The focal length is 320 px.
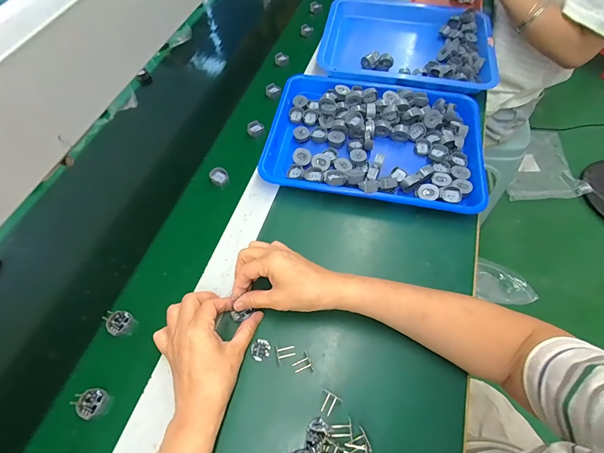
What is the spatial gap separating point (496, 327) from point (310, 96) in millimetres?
474

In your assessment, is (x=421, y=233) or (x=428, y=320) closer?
(x=428, y=320)

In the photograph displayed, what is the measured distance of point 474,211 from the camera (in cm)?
43.7

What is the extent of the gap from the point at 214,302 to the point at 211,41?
1185 millimetres

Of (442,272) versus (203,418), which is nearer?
(203,418)

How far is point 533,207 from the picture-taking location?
1294 mm

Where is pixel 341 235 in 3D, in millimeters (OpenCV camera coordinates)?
(58, 13, 468)

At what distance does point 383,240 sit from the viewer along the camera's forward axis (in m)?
0.454

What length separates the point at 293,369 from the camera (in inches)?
14.41

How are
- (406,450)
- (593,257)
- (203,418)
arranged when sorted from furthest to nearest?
(593,257), (406,450), (203,418)

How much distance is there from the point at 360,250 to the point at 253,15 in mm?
1209

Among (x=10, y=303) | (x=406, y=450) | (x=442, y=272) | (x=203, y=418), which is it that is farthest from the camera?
(x=10, y=303)

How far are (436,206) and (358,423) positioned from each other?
29.0 cm

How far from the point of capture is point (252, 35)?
1299 mm

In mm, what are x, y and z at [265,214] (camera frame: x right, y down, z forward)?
(-54, -18, 469)

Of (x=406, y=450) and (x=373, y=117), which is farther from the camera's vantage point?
(x=373, y=117)

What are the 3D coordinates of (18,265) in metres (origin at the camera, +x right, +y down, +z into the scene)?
(-0.634, 0.087, 0.719)

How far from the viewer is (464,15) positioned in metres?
0.658

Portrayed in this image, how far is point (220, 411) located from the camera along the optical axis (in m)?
0.310

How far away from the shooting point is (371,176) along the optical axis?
0.468 meters

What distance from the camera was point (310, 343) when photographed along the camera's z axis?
14.72 inches

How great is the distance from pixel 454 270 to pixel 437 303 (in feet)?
0.353

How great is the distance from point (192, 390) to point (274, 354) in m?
0.098
